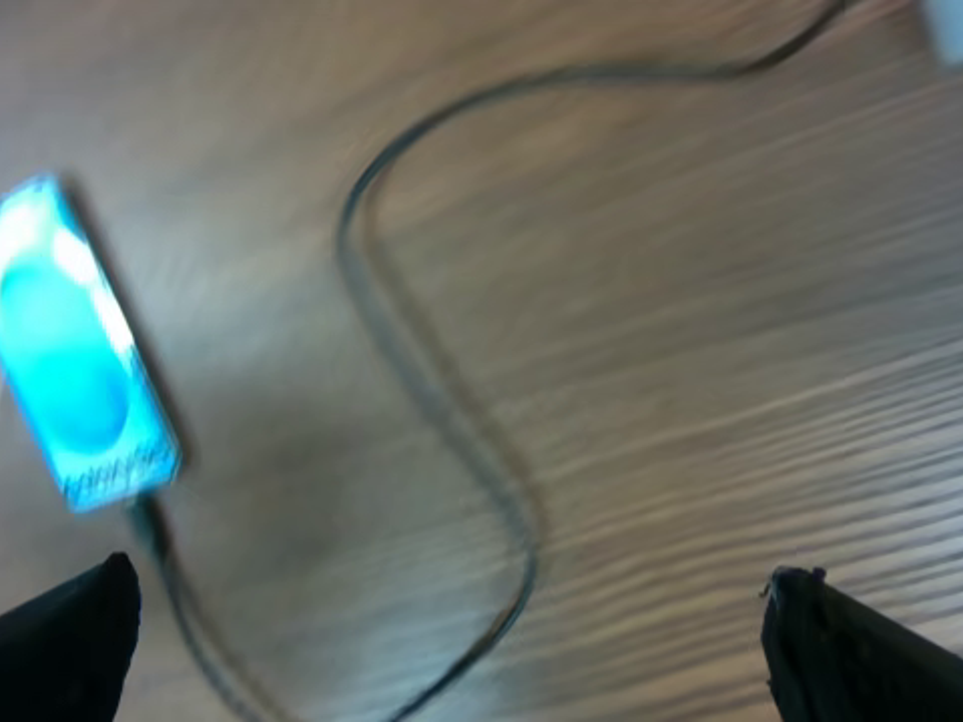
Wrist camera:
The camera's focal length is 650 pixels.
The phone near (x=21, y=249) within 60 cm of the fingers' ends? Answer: yes
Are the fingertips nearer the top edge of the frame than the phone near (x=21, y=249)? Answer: no
